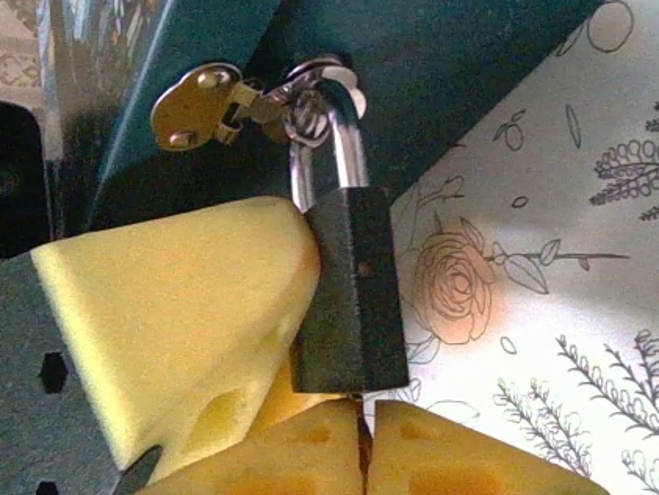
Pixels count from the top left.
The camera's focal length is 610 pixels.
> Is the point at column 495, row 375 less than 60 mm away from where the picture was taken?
no
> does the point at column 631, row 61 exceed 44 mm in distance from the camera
yes
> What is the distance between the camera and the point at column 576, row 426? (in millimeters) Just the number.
114
